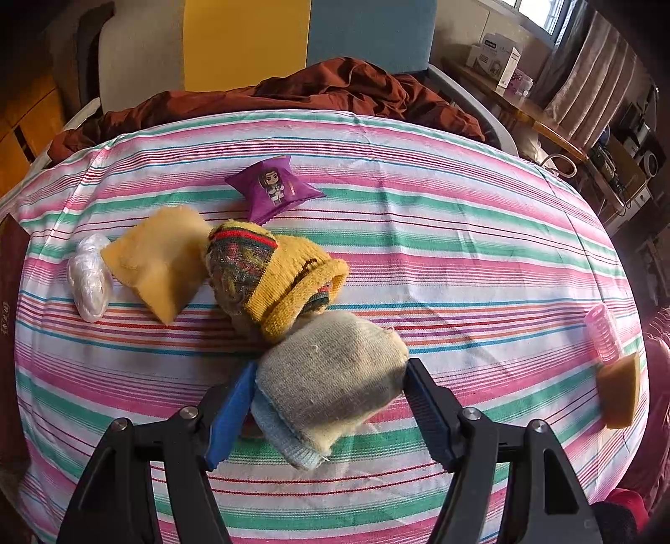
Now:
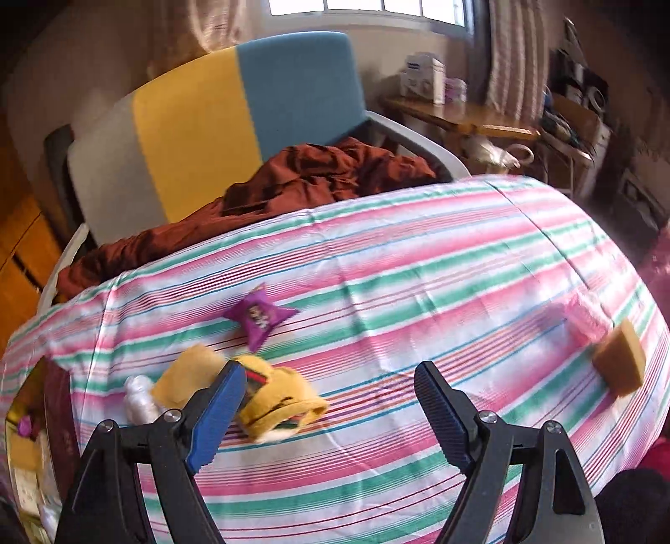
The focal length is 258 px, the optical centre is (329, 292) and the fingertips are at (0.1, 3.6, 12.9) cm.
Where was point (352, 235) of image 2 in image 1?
[399, 149]
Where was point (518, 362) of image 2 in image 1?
[542, 346]
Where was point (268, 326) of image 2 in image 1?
[281, 200]
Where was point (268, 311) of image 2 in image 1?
[287, 183]
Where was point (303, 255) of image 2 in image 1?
[339, 148]
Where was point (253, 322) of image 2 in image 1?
[264, 192]
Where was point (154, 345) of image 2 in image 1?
[130, 206]
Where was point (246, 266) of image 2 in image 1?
[268, 141]
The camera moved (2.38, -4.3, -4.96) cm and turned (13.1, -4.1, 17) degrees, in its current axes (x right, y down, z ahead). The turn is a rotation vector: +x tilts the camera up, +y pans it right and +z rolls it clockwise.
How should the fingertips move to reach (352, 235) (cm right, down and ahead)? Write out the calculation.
In image 1: (399, 149)
Lens distortion: too large to triangulate
Depth ≈ 31.3 cm
Right of the camera = (x - centre x) * depth / focal length = (352 - 329) * 31.3 / 258 = 2.8 cm
Down from the camera = (y - centre y) * depth / focal length = (235 - 292) * 31.3 / 258 = -6.9 cm
Offset = (right, down, depth) - fingertips = (2.8, -6.9, 31.3) - (0.1, 3.6, 12.9) = (2.7, -10.5, 18.4) cm
If I closed now, would that point be between the fingertips? no
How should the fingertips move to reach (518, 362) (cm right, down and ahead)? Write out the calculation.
In image 1: (542, 346)
Lens distortion: too large to triangulate
Depth ≈ 18.6 cm
Right of the camera ≈ 17.6 cm
Down from the camera ≈ 6.5 cm
Offset = (right, down, depth) - fingertips = (17.6, 6.5, 18.6) - (0.1, 3.6, 12.9) = (17.5, 2.9, 5.7) cm
If I closed now, would that point be between the fingertips? no
